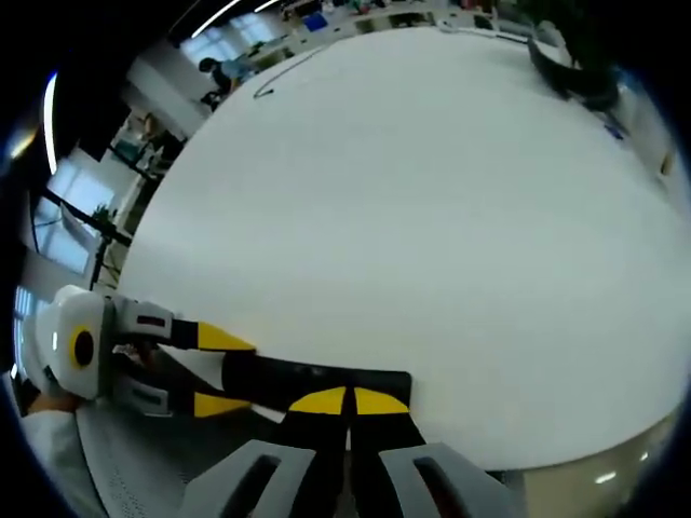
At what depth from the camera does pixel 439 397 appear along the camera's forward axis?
11.8 cm

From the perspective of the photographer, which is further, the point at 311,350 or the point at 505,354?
the point at 311,350

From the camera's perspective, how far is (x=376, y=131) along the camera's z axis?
0.724 ft

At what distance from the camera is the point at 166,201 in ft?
1.40

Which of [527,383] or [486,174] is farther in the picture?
[486,174]

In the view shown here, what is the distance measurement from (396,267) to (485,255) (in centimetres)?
6.3

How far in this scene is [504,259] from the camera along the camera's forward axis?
0.426 feet

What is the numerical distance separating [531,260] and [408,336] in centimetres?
10.5

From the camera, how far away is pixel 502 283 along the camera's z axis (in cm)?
12.5

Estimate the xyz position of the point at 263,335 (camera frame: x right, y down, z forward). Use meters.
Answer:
(-0.066, 0.045, 0.169)

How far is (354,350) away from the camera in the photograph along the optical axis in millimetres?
141

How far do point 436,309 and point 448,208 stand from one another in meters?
0.08

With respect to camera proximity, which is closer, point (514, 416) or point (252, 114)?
point (514, 416)

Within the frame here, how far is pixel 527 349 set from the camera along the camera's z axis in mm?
103

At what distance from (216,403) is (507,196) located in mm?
256

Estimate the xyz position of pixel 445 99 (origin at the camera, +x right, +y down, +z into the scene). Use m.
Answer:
(0.126, -0.228, 0.204)

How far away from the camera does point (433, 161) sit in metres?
0.18
